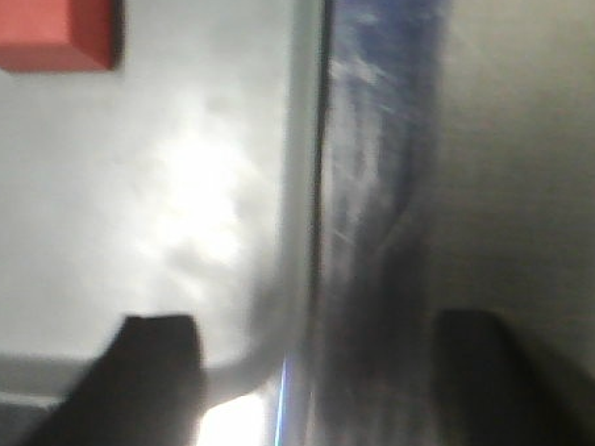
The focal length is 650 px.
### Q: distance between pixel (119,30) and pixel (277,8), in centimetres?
5.4 centimetres

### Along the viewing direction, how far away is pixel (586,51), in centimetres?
21.4 centimetres

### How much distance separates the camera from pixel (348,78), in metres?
0.219 metres

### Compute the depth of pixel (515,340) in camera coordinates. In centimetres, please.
10.6 centimetres

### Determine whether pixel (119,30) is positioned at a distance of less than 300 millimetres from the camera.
yes

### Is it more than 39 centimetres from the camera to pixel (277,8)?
no

